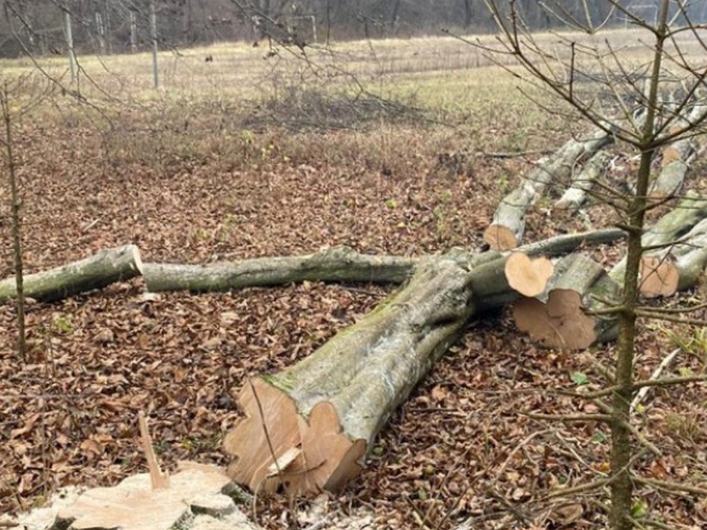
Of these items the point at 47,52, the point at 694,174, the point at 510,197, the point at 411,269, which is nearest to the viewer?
the point at 47,52

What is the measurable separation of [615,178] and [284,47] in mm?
8080

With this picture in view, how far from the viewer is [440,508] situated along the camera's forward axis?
4.18 m

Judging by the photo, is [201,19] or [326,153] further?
[326,153]

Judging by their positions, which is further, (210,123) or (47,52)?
(210,123)

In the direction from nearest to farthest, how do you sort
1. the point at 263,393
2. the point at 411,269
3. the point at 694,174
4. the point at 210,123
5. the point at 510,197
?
the point at 263,393, the point at 411,269, the point at 510,197, the point at 694,174, the point at 210,123

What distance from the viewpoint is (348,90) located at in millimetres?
19961

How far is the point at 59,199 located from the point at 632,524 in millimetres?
11751

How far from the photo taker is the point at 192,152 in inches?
579

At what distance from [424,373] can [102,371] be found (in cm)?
258

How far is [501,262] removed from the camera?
244 inches

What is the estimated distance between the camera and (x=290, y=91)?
19015mm

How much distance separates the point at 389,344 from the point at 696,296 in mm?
3256

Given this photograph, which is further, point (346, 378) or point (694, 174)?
point (694, 174)

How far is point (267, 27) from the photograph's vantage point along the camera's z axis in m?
5.49

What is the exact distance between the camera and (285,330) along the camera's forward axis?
668cm

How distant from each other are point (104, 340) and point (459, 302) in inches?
121

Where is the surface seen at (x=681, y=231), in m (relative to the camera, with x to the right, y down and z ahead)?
(3.72, -0.38, 8.42)

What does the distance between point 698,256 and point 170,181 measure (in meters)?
9.02

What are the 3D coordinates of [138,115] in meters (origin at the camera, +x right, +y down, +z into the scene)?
(-5.13, -3.59, 18.46)

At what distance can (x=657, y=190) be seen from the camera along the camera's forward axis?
1057 centimetres

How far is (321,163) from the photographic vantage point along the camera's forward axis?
1388 centimetres

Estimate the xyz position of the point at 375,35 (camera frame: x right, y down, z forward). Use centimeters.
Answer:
(20, -214, 704)
